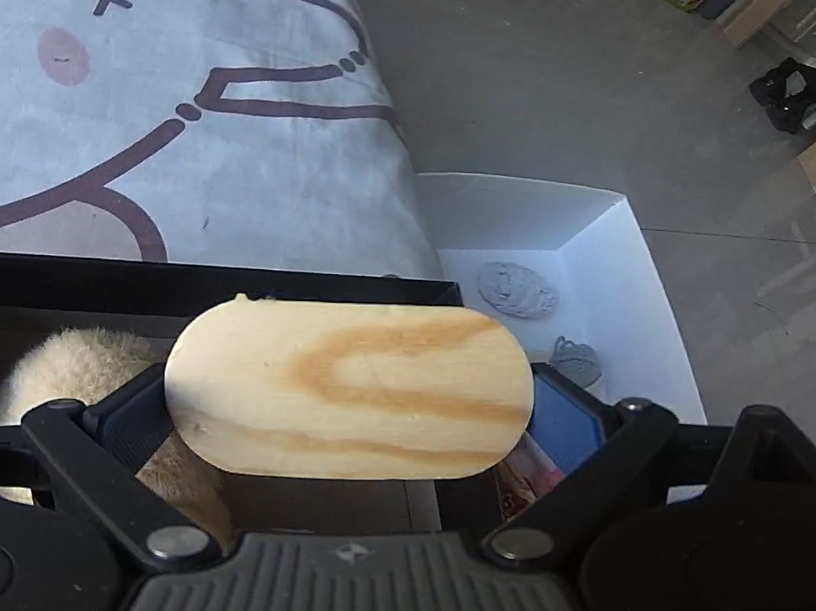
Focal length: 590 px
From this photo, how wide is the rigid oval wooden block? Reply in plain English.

From the image, the width of the rigid oval wooden block is estimated at 41 millimetres.

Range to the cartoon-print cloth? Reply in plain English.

The distance between the camera and the cartoon-print cloth comes out to 288 millimetres.

